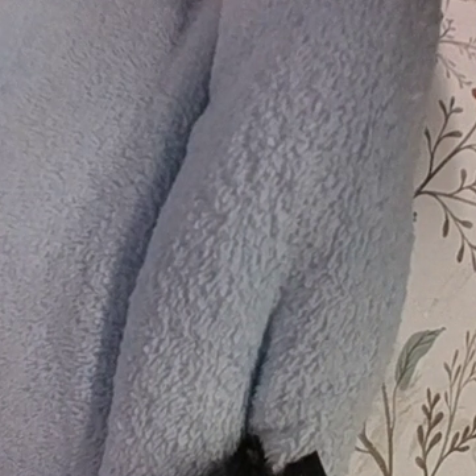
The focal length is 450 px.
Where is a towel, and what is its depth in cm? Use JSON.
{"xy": [267, 299], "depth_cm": 8.8}
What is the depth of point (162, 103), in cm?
13.4
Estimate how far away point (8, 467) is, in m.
0.097
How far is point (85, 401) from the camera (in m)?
0.109
